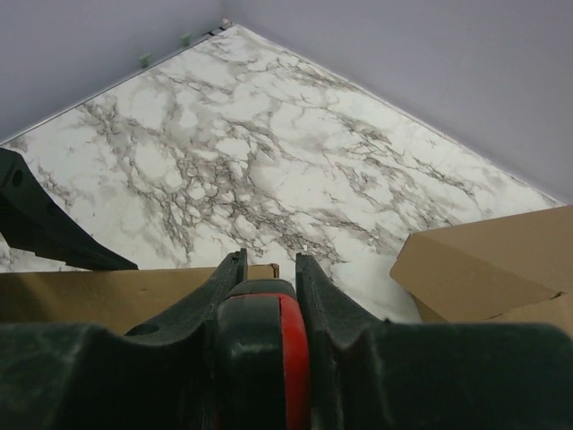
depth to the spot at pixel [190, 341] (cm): 6.3
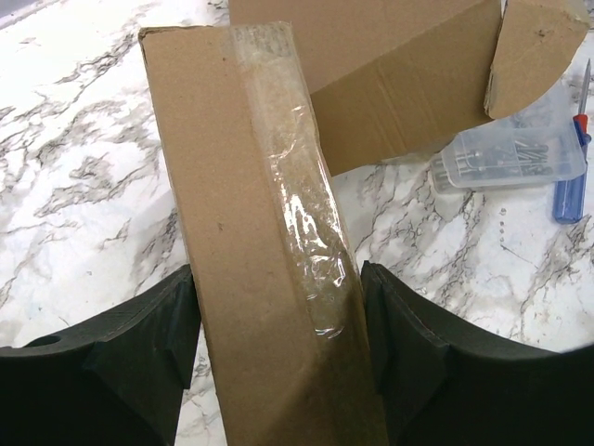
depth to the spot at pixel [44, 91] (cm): 32.0
